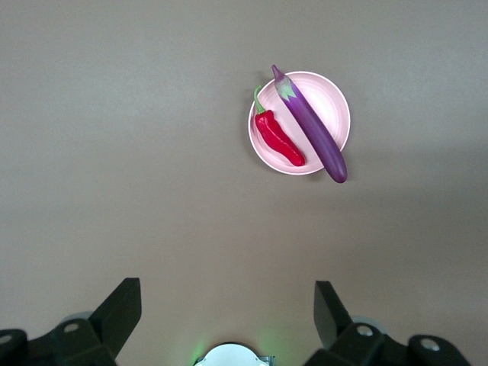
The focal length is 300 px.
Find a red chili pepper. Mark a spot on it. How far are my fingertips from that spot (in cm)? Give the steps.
Where the fingertips would meet: at (227, 298), depth ≈ 16.4 cm
Red chili pepper: at (268, 126), depth ≈ 56.0 cm
Ahead = object depth - fingertip depth = 56.0 - 16.4 = 39.6 cm
Right of the fingertips ≈ 5.3 cm
Down from the fingertips ≈ -17.6 cm
Distance = sqrt(ahead^2 + right^2 + down^2) = sqrt(39.6^2 + 5.3^2 + (-17.6)^2) = 43.7 cm
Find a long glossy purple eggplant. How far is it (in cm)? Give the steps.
Location: (324, 145)
Opposite edges: (273, 65), (345, 179)
Span in the image = sqrt((345 - 273)^2 + (179 - 65)^2) = 135 px
True span ≈ 25.1 cm
Depth = focal length * true span / span in the image = 300 * 25.1 / 135 = 55.8 cm
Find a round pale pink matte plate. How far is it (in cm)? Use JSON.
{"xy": [319, 91], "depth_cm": 57.8}
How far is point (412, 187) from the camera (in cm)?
62.8
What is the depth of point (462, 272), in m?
0.670
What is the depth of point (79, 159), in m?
0.622
